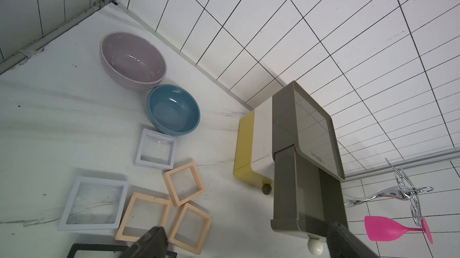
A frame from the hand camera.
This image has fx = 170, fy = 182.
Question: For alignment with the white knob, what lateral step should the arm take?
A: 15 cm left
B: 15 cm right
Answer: B

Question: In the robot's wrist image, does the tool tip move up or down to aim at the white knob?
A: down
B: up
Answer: A

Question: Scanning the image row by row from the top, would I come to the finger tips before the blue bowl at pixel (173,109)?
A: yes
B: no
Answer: B

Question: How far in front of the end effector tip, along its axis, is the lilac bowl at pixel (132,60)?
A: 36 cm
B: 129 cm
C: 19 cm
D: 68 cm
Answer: A

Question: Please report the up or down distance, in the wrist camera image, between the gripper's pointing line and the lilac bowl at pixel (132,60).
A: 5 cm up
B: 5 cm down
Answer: A

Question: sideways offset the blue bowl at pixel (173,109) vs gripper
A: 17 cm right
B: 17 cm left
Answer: B

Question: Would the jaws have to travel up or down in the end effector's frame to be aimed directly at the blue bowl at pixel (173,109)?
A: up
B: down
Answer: B

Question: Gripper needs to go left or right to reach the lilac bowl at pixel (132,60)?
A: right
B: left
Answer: B

